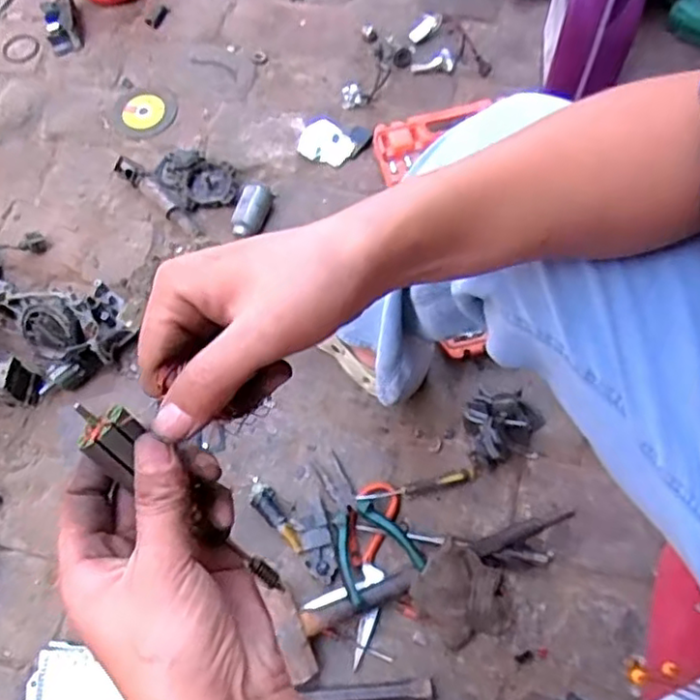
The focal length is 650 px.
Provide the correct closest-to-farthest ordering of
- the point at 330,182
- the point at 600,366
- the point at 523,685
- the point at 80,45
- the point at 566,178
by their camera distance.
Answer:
1. the point at 566,178
2. the point at 600,366
3. the point at 523,685
4. the point at 330,182
5. the point at 80,45

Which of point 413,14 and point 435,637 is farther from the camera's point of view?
point 413,14

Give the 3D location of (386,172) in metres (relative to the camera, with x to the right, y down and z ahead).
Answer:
(0.052, -0.252, 0.931)

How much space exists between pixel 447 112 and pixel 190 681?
34.33 inches

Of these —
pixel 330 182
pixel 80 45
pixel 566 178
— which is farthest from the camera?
pixel 80 45

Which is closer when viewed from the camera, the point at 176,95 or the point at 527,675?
the point at 527,675

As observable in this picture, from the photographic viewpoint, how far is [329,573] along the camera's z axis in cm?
74.3

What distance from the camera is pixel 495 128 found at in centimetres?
43.0

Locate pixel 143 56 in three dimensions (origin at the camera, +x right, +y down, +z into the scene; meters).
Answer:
(-0.328, -0.466, 1.041)

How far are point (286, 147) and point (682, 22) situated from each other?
24.69 inches

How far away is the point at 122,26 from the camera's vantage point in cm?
106.6

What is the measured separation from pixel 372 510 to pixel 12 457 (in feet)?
1.510

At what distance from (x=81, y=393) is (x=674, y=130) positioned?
74.5 centimetres

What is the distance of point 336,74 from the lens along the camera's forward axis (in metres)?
1.029

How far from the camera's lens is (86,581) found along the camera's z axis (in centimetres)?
26.0

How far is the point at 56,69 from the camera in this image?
1041mm

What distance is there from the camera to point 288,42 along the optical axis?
1.042 metres

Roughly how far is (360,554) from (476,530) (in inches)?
5.45

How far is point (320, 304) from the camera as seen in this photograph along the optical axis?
25.9cm

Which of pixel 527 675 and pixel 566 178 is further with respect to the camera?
pixel 527 675

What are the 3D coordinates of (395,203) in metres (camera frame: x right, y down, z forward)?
(0.020, -0.063, 0.281)

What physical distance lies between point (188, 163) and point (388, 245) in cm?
74.1

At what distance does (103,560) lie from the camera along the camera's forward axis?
26.9cm
